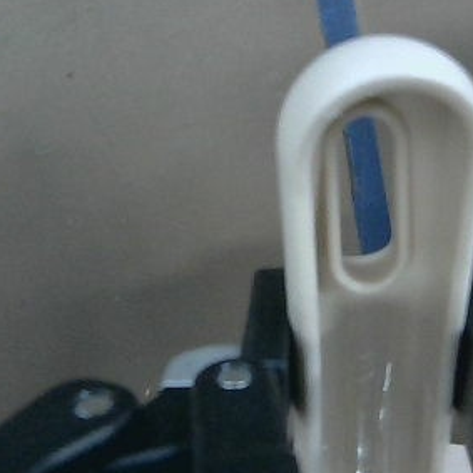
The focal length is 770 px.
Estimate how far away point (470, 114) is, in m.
0.120
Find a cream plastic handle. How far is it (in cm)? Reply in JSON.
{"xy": [375, 318], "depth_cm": 15.3}
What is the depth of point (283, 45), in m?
0.212
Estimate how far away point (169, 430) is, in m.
0.106
